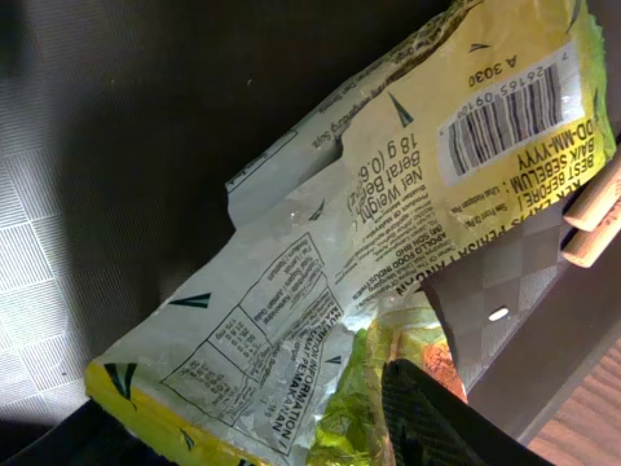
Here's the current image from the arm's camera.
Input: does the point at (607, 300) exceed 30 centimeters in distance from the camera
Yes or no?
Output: No
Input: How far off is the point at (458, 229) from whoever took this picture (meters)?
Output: 0.100 meters
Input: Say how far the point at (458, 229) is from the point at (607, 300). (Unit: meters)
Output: 0.057 meters
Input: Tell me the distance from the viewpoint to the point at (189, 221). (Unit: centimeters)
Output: 8.5 centimeters
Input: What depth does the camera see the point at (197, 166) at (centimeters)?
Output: 8.2 centimeters
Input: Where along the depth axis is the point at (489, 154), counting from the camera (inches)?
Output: 3.8 inches
